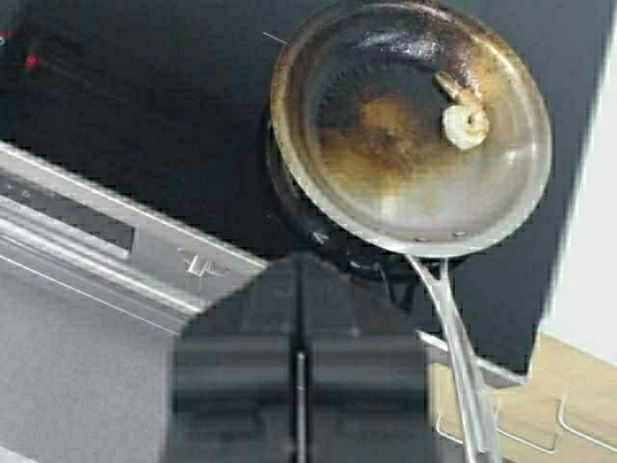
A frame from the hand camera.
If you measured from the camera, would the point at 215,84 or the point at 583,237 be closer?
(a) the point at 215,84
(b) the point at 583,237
(a)
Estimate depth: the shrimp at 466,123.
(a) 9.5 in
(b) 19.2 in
(b)
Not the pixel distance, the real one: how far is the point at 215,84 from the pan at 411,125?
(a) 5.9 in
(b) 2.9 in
(a)
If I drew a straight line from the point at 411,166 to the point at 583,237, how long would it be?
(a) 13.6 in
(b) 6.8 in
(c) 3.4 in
(b)
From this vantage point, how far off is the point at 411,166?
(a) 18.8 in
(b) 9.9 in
(a)
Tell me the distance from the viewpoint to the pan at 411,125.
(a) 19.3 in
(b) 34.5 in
(a)
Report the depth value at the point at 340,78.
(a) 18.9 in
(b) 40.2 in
(a)
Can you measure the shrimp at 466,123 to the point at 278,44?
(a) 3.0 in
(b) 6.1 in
(b)
